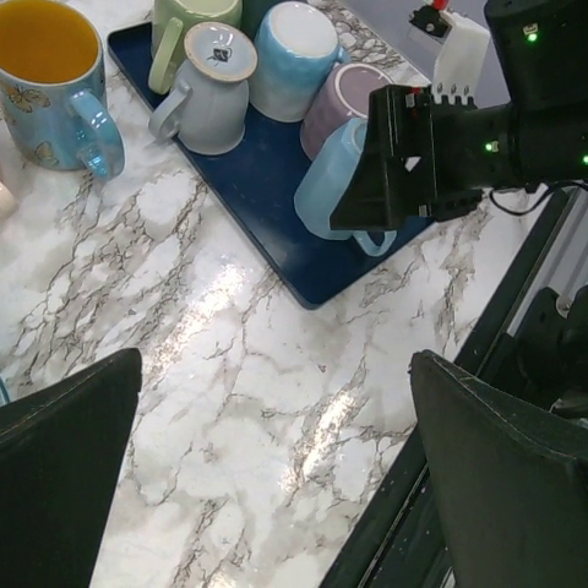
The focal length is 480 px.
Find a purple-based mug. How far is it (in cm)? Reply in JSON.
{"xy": [342, 98], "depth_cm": 46.7}
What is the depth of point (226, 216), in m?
0.48
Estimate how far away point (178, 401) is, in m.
0.41
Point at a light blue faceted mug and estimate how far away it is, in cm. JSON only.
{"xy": [320, 192], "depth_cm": 46.0}
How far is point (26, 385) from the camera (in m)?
0.38
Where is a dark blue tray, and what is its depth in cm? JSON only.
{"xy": [257, 177], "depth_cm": 51.0}
